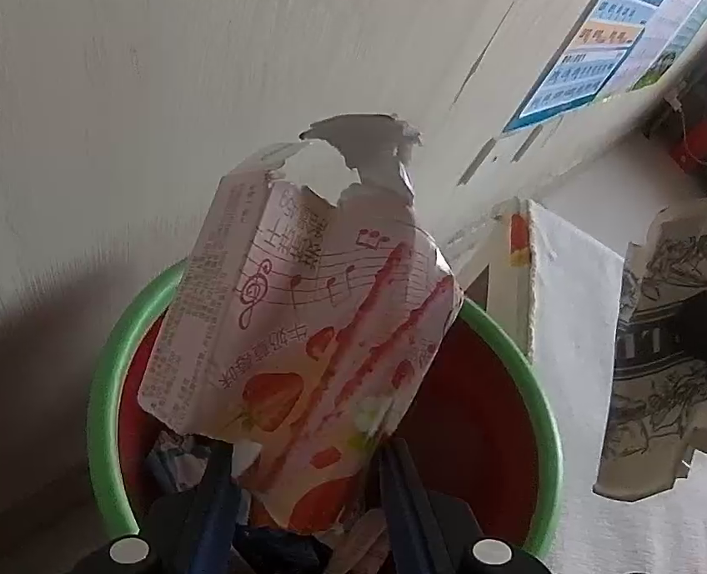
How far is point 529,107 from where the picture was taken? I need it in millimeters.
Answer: 632
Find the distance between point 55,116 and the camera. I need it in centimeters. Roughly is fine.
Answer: 17
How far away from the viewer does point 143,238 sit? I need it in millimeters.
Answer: 287
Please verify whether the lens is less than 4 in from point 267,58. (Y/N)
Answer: N
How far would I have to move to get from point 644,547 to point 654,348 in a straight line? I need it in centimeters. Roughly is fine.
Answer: 28
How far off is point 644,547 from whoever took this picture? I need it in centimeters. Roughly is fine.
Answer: 30
